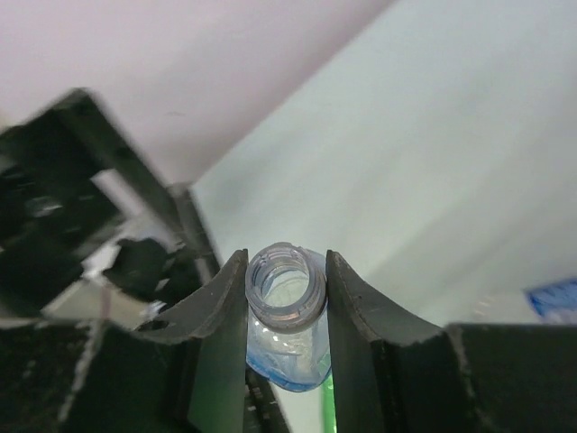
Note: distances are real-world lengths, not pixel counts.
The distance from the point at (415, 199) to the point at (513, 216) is twelve centimetres.
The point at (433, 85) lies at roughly fifty-five centimetres from the camera.
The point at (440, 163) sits forty-eight centimetres from the camera.
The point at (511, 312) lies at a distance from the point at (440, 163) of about twenty-one centimetres.
